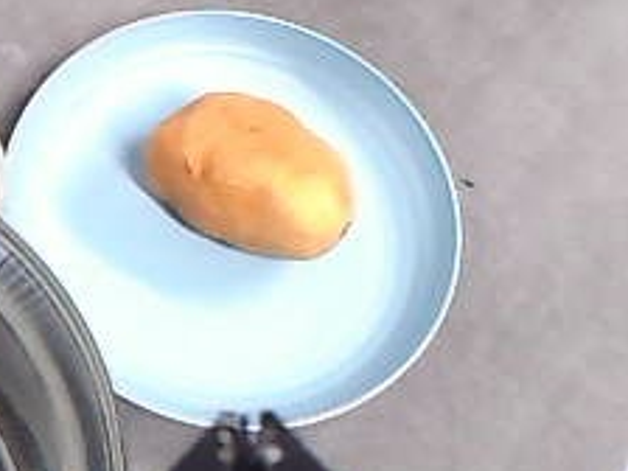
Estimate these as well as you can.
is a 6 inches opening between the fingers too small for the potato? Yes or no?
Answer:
No
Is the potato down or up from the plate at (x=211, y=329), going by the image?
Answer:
Up
